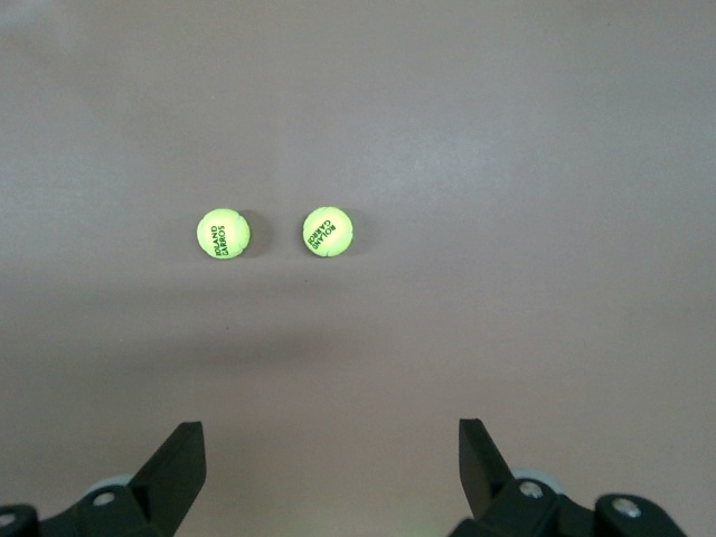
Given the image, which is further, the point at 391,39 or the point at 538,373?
the point at 538,373

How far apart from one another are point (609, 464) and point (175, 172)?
806 mm

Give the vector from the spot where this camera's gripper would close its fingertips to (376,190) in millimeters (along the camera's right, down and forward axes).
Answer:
(33, -174, 459)

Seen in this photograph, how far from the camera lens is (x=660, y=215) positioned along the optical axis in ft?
2.075

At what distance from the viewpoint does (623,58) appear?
601 mm

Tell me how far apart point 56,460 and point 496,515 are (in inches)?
31.77

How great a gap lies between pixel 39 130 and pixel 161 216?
0.203 metres

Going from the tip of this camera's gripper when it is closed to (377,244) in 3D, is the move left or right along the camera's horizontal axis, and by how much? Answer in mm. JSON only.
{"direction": "right", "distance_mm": 35}

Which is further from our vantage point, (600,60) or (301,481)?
(301,481)

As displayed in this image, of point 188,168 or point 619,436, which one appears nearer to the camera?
point 188,168

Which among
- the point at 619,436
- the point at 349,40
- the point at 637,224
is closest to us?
the point at 349,40

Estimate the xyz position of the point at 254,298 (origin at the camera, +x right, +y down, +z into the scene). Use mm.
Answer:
(-157, 41, 642)

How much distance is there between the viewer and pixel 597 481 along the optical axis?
692 millimetres

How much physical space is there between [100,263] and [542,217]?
0.652m

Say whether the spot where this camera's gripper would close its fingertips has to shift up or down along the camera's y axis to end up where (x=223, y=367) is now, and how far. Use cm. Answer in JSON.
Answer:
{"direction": "down", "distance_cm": 8.8}

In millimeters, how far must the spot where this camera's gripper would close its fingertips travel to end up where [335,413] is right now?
532

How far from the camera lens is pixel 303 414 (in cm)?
67.0

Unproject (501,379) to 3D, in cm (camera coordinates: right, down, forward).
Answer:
(21.7, 16.9, 66.6)

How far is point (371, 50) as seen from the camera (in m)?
0.595

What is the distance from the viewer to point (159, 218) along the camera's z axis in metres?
0.624

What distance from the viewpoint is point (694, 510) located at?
70.2cm

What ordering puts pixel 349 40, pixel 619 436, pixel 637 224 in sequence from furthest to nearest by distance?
pixel 619 436, pixel 637 224, pixel 349 40

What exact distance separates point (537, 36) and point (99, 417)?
2.817 ft

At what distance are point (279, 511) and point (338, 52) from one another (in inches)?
27.78

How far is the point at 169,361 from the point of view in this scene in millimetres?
654

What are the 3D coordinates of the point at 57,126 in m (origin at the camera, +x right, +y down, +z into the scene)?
(-0.426, -0.202, 0.602)

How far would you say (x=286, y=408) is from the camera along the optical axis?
66.8 centimetres
